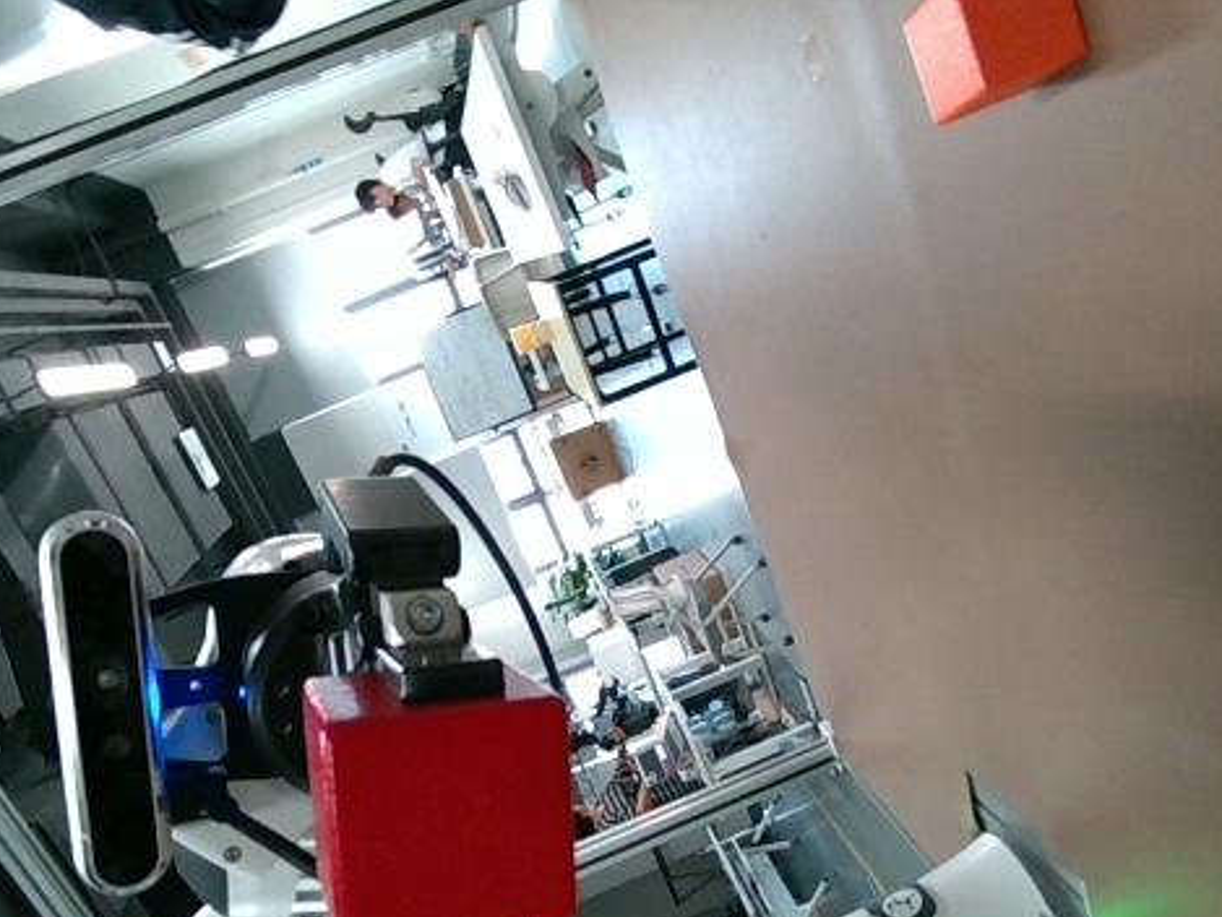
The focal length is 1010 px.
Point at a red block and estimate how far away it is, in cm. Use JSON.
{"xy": [444, 808], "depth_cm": 24.6}
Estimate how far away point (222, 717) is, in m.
0.34
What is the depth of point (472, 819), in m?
0.25
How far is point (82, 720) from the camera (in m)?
0.31
